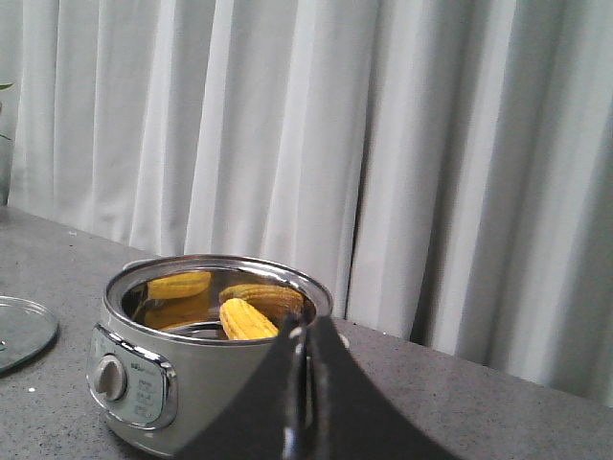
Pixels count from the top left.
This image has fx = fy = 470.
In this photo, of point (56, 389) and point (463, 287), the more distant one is point (463, 287).
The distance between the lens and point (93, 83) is 1048 millimeters.
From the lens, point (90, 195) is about 1113 millimeters away.
